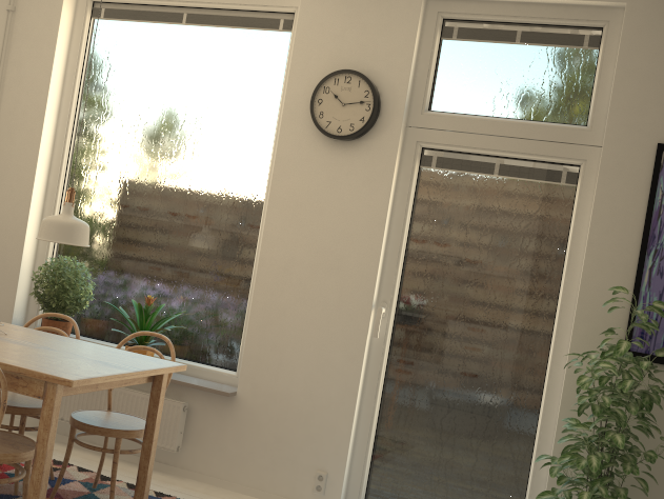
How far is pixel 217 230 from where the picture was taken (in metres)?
5.34

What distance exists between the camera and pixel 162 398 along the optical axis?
13.7 feet

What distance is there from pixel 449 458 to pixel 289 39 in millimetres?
2434

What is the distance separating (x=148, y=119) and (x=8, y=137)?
912 mm

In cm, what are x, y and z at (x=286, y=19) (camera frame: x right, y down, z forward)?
(-26, -130, 526)

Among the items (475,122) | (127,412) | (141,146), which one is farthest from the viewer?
(141,146)

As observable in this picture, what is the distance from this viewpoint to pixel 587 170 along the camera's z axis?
15.1 ft

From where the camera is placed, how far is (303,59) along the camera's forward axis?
5.03 m

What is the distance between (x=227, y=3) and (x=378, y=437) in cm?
258

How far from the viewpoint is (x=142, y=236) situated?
216 inches

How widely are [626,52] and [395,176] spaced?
4.08ft

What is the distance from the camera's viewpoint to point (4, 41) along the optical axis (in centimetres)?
569

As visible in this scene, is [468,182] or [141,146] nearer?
[468,182]

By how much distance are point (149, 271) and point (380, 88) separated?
5.72 feet

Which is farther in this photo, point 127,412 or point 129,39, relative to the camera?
point 129,39

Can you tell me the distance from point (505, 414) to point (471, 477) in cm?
36

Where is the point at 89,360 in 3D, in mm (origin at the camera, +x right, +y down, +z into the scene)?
(-1012, 465, 3846)

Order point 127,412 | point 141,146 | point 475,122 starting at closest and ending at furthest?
point 475,122
point 127,412
point 141,146

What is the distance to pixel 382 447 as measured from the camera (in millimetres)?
4902

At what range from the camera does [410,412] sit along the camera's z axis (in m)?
4.86

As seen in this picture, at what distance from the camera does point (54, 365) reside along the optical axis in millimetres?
3576

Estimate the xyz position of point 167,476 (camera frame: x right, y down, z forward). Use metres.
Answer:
(-0.90, 1.25, 5.09)

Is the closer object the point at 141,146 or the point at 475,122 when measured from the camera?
the point at 475,122
